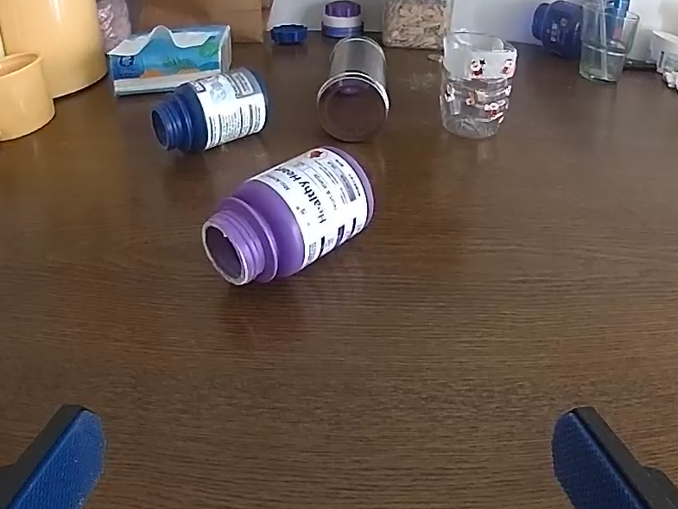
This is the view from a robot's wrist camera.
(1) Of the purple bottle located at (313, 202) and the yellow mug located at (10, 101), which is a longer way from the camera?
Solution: The yellow mug.
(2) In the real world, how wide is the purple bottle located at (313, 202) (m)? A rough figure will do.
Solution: 0.06m.
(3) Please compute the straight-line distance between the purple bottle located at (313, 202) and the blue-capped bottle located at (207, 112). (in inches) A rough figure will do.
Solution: 7in.
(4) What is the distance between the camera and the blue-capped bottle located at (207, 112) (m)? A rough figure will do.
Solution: 0.43m.
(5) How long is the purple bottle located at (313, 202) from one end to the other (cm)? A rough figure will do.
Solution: 11cm.
